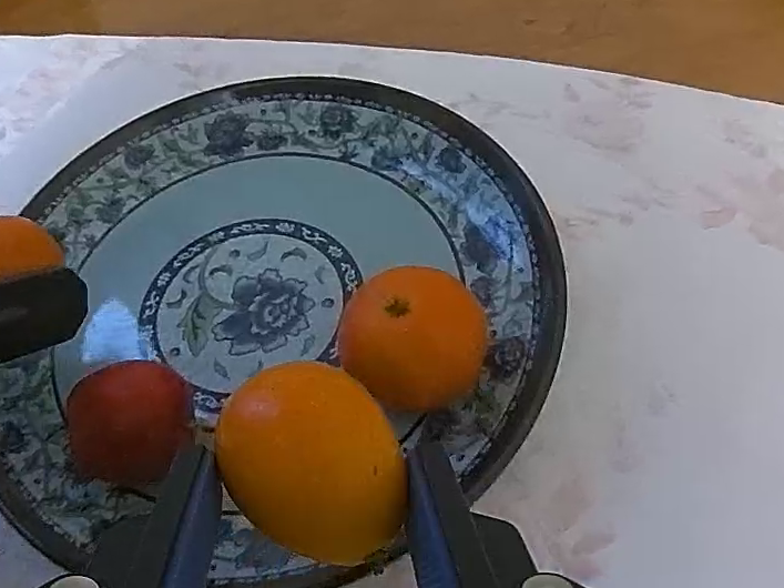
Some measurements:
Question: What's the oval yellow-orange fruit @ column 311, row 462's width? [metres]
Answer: About 0.03 metres.

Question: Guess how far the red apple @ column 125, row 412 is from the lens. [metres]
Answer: About 0.15 metres.

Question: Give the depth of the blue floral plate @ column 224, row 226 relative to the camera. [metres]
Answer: About 0.22 metres.

